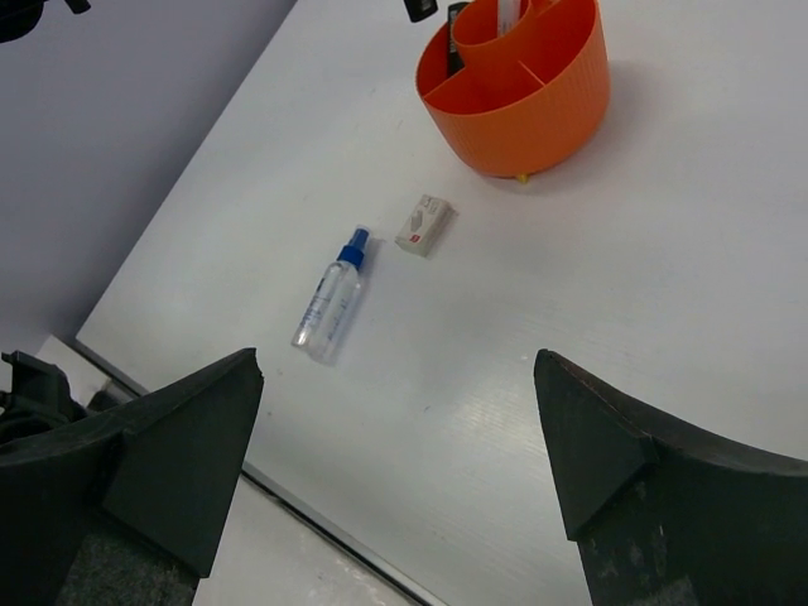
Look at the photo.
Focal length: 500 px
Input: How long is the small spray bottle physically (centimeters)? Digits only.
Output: 12.9
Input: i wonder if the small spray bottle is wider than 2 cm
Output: yes
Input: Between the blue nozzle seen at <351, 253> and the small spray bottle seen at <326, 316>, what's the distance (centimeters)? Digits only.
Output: 6.4
